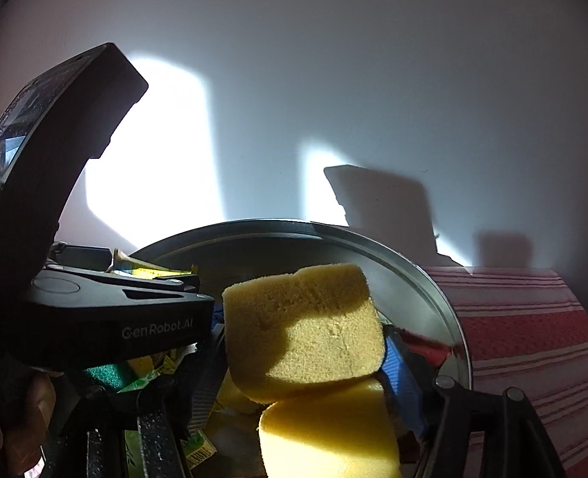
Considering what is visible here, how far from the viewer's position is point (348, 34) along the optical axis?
226mm

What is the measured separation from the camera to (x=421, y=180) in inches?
11.47

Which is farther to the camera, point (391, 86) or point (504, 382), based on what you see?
point (391, 86)

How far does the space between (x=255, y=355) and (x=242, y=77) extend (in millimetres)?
301

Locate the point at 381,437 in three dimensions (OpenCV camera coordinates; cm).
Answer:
(3.3, 7.5, 7.5)

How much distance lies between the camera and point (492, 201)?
279mm

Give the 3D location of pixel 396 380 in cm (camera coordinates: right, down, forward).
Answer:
(3.8, 5.2, 8.2)

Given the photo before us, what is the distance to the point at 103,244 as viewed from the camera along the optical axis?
0.435 metres

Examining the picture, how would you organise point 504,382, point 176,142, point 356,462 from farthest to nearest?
point 176,142 > point 504,382 > point 356,462

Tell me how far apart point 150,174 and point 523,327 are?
1.744 ft

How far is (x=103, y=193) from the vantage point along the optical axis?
381 mm

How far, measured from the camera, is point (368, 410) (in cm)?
8.2

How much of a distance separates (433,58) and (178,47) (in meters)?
0.314

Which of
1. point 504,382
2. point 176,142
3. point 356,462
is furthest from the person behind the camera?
point 176,142

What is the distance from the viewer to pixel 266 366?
9.3 cm

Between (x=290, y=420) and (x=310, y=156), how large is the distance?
278 mm

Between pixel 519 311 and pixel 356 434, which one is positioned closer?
pixel 356 434

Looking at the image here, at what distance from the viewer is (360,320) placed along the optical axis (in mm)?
99

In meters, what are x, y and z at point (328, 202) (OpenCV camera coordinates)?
(0.043, -0.046, 0.328)

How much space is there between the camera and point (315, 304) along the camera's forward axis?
0.331ft

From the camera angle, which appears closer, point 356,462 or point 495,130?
point 356,462

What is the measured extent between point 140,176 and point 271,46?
26.9cm

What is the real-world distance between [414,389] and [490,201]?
0.325 m
